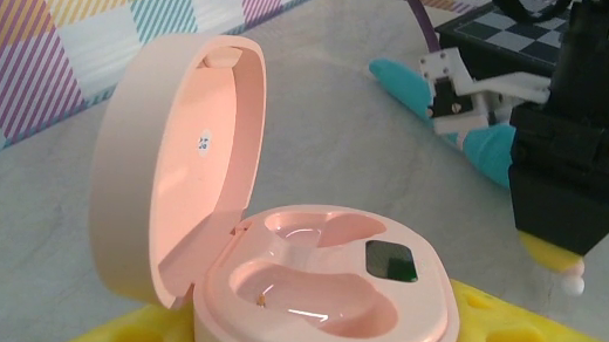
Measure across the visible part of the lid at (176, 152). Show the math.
Real span ~ 3.7 cm
Edges: (147, 301), (200, 35)
Span in the image = sqrt((200 - 147)**2 + (301 - 35)**2) = 271 px
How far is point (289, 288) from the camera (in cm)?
7.2
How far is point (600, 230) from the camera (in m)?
0.230
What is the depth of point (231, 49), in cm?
8.1
